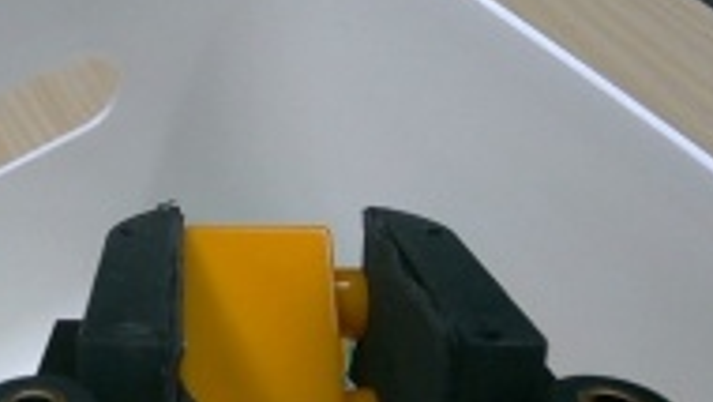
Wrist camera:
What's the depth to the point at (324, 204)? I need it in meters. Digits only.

0.241

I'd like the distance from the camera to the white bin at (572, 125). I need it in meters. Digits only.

0.165

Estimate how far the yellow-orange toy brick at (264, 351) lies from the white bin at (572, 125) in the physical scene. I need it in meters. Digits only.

0.092

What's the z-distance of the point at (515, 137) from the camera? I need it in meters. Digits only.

0.177

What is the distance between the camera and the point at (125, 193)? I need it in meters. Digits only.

0.241

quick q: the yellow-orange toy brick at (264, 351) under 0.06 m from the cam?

No

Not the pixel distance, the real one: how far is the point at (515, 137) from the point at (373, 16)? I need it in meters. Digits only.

0.042

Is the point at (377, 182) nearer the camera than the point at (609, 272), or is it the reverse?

point at (609, 272)

